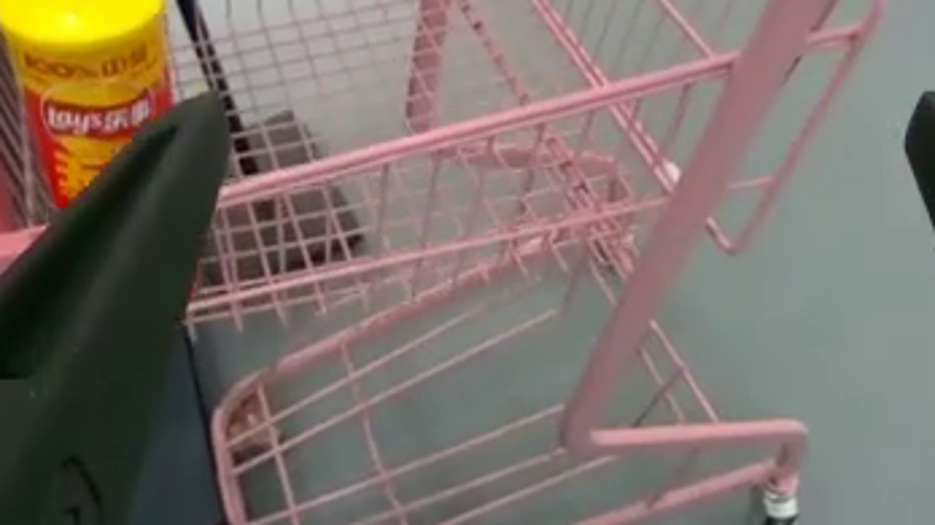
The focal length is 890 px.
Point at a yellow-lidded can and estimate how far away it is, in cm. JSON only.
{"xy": [76, 4], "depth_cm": 37.5}
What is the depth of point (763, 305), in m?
1.219
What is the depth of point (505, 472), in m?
1.029
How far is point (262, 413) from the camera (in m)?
1.036
